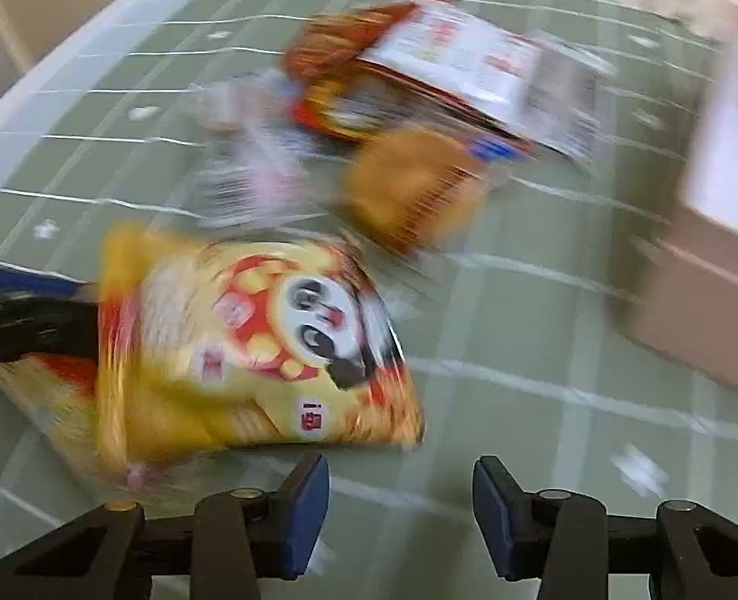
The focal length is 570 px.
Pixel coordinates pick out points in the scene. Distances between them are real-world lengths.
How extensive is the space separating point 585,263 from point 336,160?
121 millimetres

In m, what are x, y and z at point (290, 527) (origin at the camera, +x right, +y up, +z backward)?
(-0.014, -0.039, -0.091)

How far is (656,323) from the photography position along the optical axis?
19.0 cm

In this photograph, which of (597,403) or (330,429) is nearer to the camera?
(330,429)

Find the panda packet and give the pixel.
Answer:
[253,343]

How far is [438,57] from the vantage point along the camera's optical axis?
0.268 m

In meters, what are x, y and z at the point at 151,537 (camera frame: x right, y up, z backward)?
(-0.035, -0.037, -0.080)

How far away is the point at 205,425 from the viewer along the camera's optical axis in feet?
0.486

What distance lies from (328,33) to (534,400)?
8.62 inches

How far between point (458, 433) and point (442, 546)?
3.8cm

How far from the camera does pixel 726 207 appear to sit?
0.225 m

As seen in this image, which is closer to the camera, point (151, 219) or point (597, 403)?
point (597, 403)

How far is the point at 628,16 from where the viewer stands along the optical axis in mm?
342

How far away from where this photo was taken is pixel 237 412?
147 mm

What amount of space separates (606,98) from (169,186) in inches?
9.06

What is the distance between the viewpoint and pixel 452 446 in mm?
177

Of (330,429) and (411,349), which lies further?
(411,349)

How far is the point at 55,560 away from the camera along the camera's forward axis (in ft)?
0.231
